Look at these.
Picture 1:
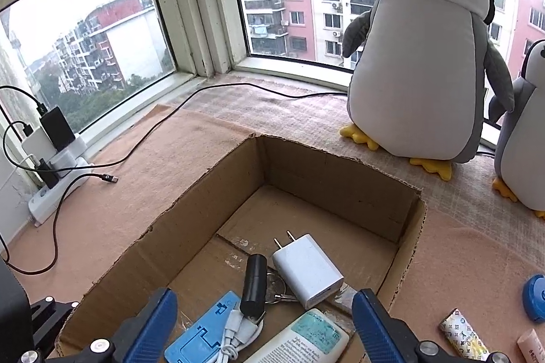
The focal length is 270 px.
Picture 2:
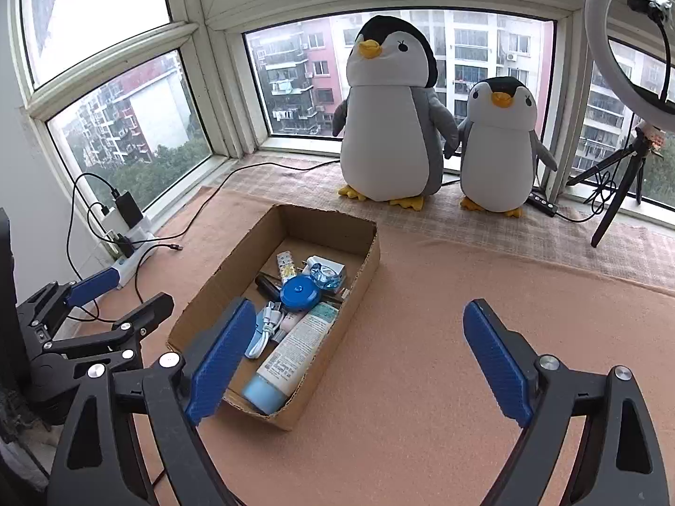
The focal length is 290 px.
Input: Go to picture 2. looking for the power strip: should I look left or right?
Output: right
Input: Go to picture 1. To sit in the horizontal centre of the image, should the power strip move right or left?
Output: right
